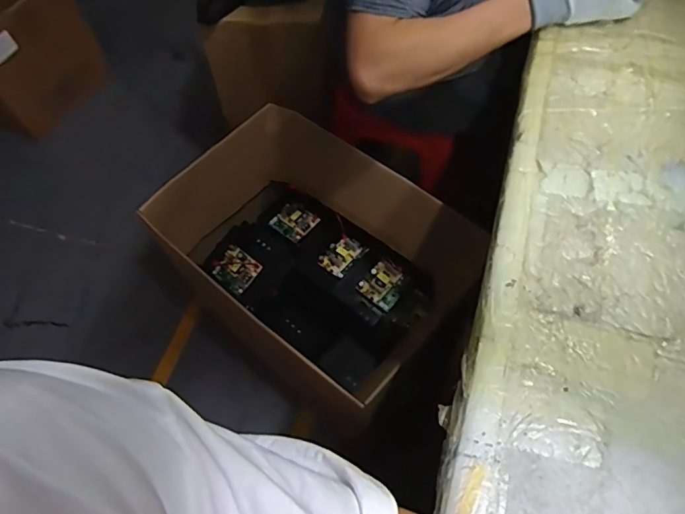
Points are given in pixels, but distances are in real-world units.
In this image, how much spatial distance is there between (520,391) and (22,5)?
1803 mm

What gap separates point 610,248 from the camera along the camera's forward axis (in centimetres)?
51.9

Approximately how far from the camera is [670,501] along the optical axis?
39.8 centimetres

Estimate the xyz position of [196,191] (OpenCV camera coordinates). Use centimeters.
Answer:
(-32.2, -14.5, 114.9)

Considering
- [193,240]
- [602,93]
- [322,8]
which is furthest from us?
[193,240]

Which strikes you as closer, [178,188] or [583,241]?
[583,241]

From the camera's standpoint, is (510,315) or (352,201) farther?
(352,201)

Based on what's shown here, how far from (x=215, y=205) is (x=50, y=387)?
1.01 m

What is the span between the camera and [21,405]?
0.704 ft

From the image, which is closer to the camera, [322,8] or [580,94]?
[580,94]

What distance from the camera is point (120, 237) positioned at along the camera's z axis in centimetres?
150.6

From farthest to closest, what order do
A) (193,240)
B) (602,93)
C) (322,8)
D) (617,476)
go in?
1. (193,240)
2. (322,8)
3. (602,93)
4. (617,476)

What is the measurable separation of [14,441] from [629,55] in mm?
748

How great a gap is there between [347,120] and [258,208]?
12.83 inches

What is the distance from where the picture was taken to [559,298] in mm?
493

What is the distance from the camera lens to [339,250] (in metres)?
1.26

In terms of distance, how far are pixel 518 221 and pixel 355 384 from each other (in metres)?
0.65

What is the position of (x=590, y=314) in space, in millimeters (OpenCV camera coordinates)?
(230, 53, 483)

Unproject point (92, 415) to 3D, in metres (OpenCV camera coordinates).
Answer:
(-0.112, 0.071, 0.234)

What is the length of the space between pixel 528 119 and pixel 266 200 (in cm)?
80.7

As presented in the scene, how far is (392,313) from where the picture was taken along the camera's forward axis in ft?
3.78

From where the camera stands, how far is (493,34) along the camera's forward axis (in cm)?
67.2

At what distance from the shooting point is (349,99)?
1122mm
